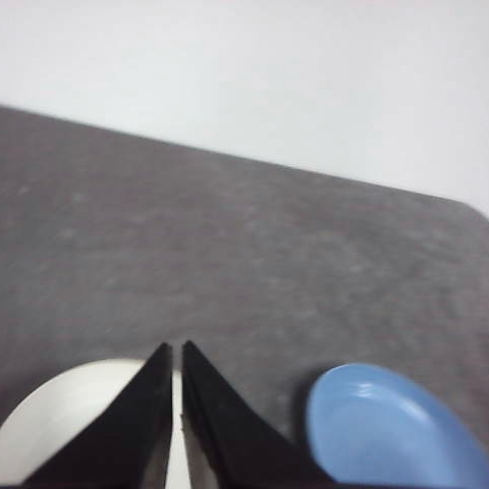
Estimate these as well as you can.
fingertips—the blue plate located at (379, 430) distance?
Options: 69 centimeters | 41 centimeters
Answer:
41 centimeters
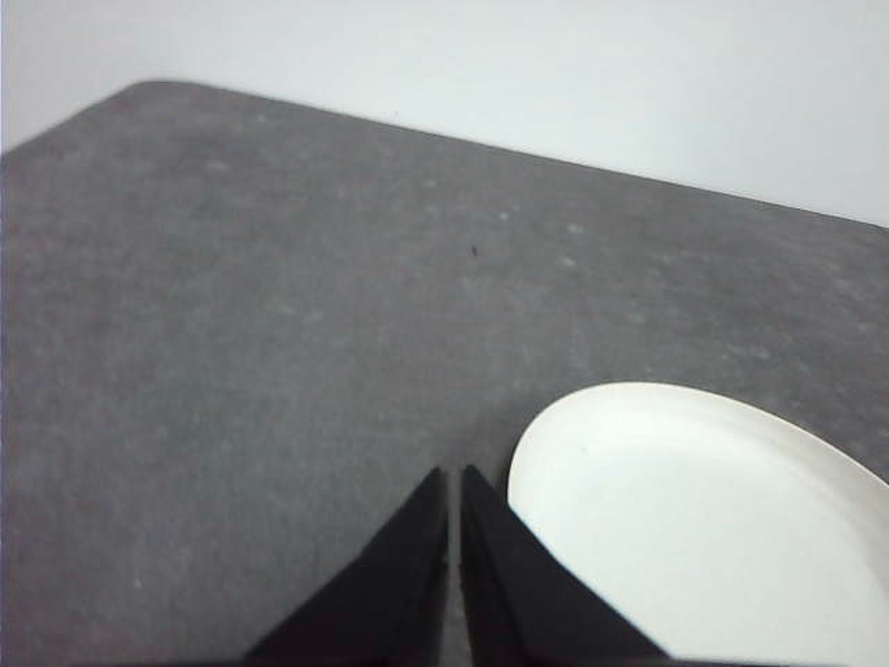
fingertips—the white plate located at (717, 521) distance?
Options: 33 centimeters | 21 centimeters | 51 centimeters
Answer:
21 centimeters
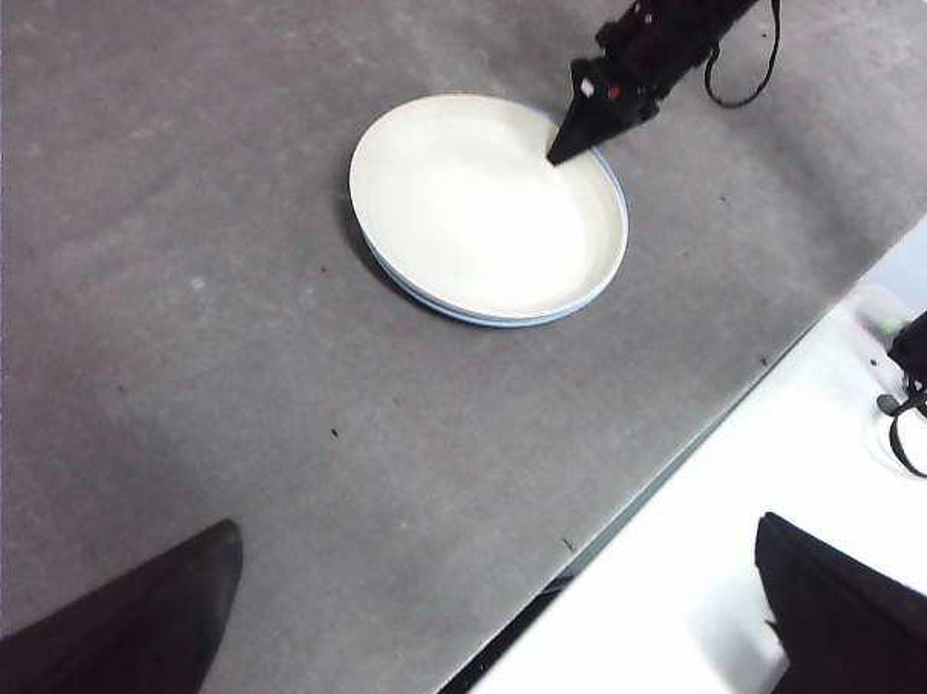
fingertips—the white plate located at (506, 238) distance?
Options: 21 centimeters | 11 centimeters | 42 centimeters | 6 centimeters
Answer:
42 centimeters
